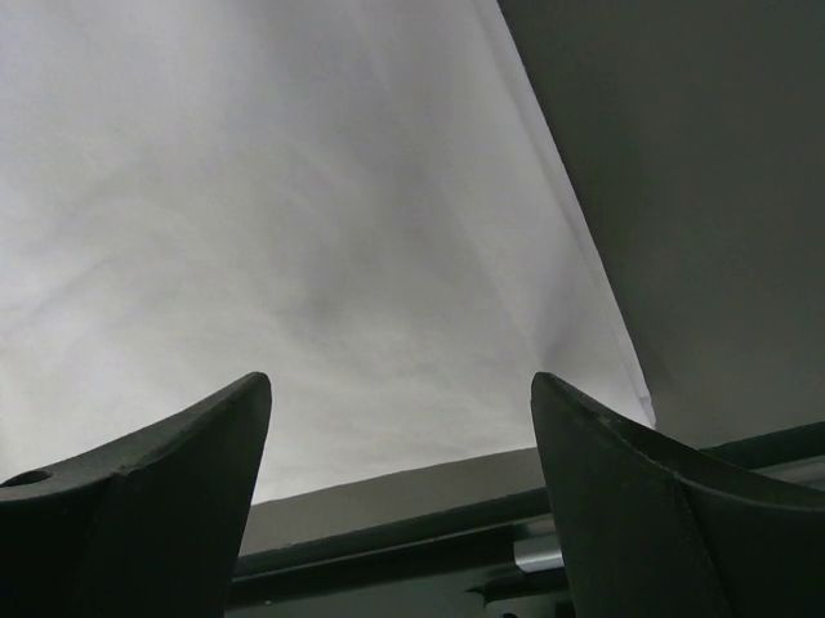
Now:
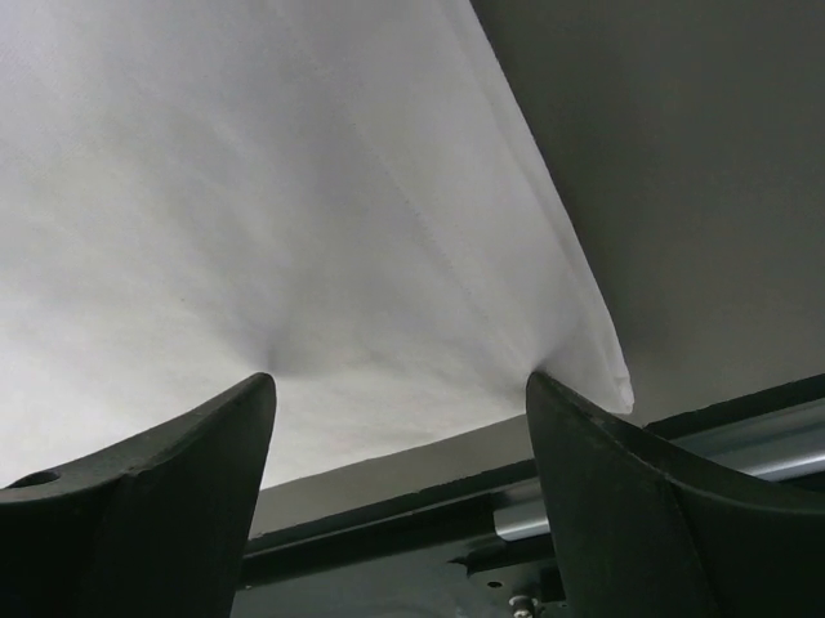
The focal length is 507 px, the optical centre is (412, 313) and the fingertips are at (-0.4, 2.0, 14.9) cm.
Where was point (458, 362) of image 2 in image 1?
[495, 381]
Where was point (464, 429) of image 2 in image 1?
[494, 449]
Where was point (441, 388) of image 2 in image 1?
[476, 404]
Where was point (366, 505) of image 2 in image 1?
[396, 521]
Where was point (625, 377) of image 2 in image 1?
[647, 398]
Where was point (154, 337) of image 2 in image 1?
[232, 339]
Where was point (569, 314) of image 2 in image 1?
[592, 332]
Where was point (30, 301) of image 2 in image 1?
[134, 299]
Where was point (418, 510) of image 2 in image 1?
[441, 537]
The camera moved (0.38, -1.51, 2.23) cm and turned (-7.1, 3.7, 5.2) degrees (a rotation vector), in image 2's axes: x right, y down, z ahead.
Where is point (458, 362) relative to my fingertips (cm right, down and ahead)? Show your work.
Match in image 1: (495, 381)
Lens distortion: small
With the camera's turn undone = (495, 381) rotated by (7.1, -3.7, -5.2) degrees = (464, 311)
Shift in y = 311 − 362 = -51 px
Pixels from centre = 311 − 313 = -2 px
Depth = (focal length × move down − pixels from centre × move ahead) / shift = (507 × (-1.51) − (-2) × 2.23) / (-51) = (-765.57 − (-4.46)) / (-51) = -761.11 / (-51) = 14.9 cm
Right of the camera = (x − centre x) × depth / focal length = (458 − 412) × 14.9 / 507 = 1.4 cm
Down from the camera = (y − centre y) × depth / focal length = (362 − 313) × 14.9 / 507 = 1.4 cm
Offset = (right, down, depth) − fingertips = (1.4, 1.4, 14.9) − (-0.4, 2.0, 14.9) = (1.8, -0.6, 0.0) cm
Is that point where the fingertips would close? yes
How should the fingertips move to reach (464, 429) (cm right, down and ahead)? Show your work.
Match in image 1: (494, 449)
Lens distortion: small
With the camera's turn undone = (494, 449) rotated by (7.1, -3.7, -5.2) degrees = (468, 376)
Shift in y = 376 − 429 = -53 px
Pixels from centre = 376 − 313 = 63 px
Depth = (focal length × move down − pixels from centre × move ahead) / shift = (507 × (-1.51) − 63 × 2.23) / (-53) = (-765.57 − 140.49) / (-53) = -906.06 / (-53) = 17.1 cm
Right of the camera = (x − centre x) × depth / focal length = (464 − 412) × 17.1 / 507 = 1.8 cm
Down from the camera = (y − centre y) × depth / focal length = (429 − 313) × 17.1 / 507 = 3.9 cm
Offset = (right, down, depth) − fingertips = (1.8, 3.9, 17.1) − (-0.4, 2.0, 14.9) = (2.2, 1.9, 2.2) cm
Is that point where the fingertips would close? no
